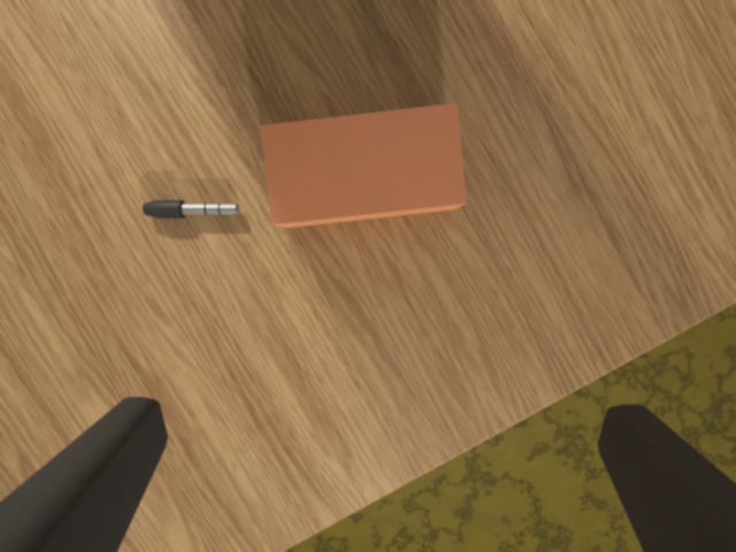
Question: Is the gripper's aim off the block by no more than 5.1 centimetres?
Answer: Yep.

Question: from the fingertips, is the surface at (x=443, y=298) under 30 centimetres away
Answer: Yep.

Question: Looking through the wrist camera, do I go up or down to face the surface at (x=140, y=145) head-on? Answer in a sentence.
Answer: To aim directly at the surface at (x=140, y=145), the end effector must shift, in its own camera frame, up.

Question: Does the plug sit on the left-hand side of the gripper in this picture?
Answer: Yep.

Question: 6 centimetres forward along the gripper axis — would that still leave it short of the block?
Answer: Yep.

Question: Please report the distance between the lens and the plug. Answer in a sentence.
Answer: The range from the camera to the plug is 24.5 centimetres.

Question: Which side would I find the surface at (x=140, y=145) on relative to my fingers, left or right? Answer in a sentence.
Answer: The lateral correction needed for the surface at (x=140, y=145) is to the left.

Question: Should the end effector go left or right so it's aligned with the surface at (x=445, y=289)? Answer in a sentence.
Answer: To grasp the surface at (x=445, y=289), the jaws have to slide right.

